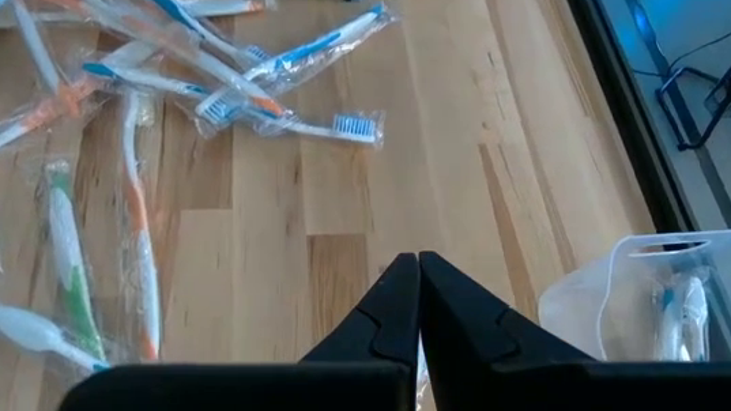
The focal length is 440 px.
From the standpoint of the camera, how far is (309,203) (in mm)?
286

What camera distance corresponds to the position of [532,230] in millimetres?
314

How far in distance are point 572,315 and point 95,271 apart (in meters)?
0.283

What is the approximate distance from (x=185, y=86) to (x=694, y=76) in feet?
7.042

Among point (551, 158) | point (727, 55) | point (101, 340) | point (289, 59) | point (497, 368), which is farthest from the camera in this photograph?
point (727, 55)

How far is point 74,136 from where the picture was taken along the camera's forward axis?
0.876 feet

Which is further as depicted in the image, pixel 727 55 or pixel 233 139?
pixel 727 55

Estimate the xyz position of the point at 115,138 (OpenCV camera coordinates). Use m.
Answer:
(-0.153, -0.041, 0.272)

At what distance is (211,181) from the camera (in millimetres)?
277

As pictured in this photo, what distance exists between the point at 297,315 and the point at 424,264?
17.7cm

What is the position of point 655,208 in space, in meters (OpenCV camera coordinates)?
(0.232, 0.003, 0.342)

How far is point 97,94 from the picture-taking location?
276 millimetres

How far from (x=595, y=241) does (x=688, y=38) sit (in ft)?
7.103

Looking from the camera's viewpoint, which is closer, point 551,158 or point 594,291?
point 594,291

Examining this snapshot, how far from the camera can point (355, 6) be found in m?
0.360

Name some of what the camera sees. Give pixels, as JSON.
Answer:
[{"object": "clear bin", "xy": [666, 293]}]

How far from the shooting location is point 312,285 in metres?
0.266

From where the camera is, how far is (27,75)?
10.77 inches
